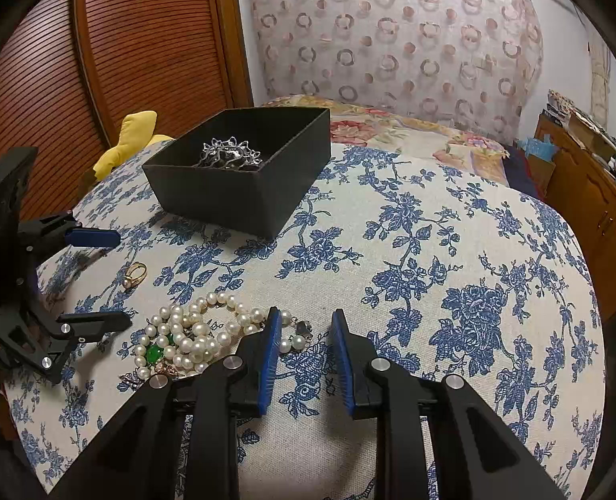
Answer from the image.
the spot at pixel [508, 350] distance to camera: 102 millimeters
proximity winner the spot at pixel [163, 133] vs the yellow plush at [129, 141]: The yellow plush at [129, 141]
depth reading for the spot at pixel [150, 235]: 193 millimeters
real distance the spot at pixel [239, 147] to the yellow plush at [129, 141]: 526 millimeters
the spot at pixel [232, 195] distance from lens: 152 millimeters
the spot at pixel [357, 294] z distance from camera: 140 millimeters
